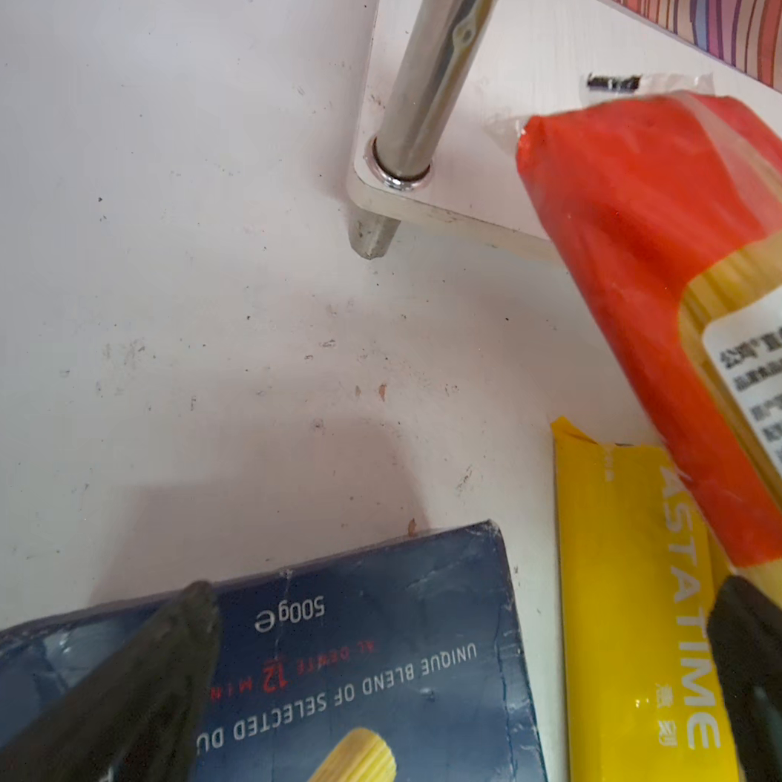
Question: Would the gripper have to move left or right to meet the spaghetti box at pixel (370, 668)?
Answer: Left

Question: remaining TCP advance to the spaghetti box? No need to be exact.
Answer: About 1 inch

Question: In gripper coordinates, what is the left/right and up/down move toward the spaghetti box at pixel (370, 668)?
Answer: 0.026 m left, 0.060 m down

